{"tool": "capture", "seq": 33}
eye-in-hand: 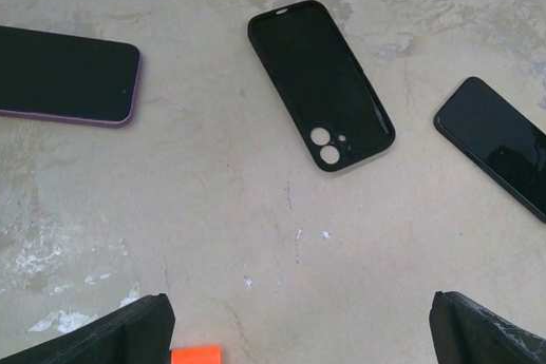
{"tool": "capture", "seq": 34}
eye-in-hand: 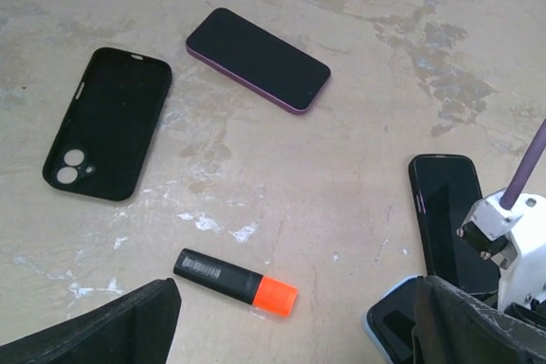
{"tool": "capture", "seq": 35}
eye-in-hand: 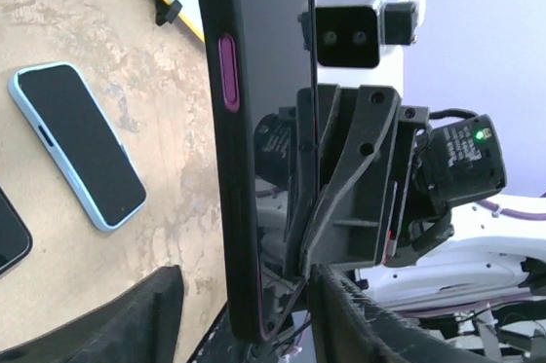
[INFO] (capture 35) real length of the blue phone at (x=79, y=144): 15.3 cm
